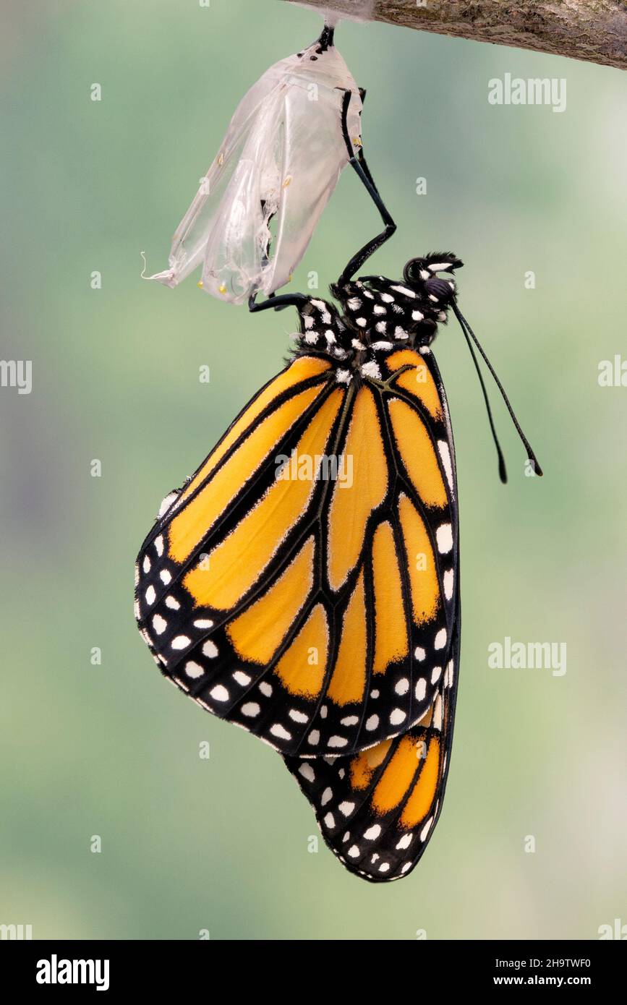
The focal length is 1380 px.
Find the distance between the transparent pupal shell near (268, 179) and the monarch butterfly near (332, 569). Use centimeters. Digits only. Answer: 3.3
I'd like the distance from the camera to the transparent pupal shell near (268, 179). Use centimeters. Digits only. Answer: 11.6
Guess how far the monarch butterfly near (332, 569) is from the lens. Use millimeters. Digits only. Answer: 117
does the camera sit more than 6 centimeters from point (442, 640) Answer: Yes.
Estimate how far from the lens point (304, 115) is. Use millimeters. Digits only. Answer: 115
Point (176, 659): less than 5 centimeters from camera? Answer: No.
